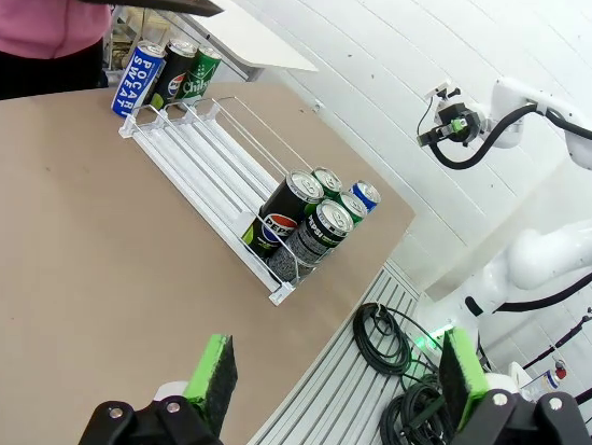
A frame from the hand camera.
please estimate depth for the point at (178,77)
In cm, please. I'd estimate 64.7 cm.
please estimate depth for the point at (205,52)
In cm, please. I'd estimate 67.0 cm.
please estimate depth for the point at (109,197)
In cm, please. I'd estimate 48.6 cm.
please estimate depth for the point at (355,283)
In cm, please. I'd estimate 70.0 cm.
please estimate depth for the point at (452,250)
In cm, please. I'd estimate 197.9 cm.
